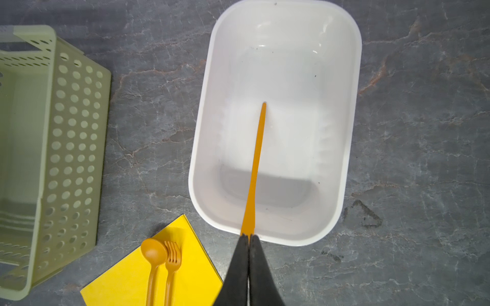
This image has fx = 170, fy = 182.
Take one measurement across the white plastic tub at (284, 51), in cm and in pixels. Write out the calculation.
True span ≈ 16.2 cm
Opposite edges: (198, 109), (352, 129)
Span in the image = √((352 − 198)² + (129 − 109)²) = 155 px
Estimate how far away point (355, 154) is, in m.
0.23
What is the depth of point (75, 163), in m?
0.23
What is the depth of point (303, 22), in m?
0.20
